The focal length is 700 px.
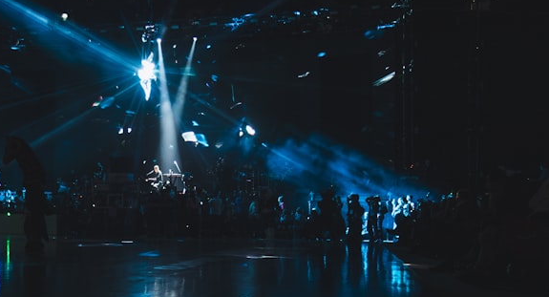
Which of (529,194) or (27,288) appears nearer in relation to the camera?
(27,288)

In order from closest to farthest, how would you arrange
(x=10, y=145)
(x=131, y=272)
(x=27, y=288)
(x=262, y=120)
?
(x=27, y=288) → (x=131, y=272) → (x=10, y=145) → (x=262, y=120)

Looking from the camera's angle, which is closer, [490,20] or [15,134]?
[490,20]

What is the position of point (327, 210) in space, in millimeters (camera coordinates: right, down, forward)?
(1346, 1617, 18331)

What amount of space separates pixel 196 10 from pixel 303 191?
6.99 m

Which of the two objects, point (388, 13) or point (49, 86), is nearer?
point (388, 13)

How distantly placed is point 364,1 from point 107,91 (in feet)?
34.7

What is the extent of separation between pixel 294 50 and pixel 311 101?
1.75 metres

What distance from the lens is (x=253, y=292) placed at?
5586mm

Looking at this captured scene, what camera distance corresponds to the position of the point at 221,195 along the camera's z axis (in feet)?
70.0

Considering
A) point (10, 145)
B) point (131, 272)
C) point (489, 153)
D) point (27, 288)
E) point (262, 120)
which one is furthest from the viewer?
point (262, 120)

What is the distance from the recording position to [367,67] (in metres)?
22.1

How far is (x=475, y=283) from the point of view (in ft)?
21.1

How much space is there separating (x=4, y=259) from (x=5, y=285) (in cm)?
336

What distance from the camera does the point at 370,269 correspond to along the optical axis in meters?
8.66

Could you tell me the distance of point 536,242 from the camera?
234 inches

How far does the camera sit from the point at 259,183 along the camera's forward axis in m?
21.9

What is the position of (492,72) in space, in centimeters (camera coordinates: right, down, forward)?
(530, -186, 1783)

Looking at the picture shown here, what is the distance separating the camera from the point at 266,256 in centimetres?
1092

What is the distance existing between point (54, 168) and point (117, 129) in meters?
2.68

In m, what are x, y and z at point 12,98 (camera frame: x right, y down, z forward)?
(-9.36, -1.79, 24.27)

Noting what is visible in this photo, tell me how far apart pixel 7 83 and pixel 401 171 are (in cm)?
1452

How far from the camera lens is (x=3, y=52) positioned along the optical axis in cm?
2317
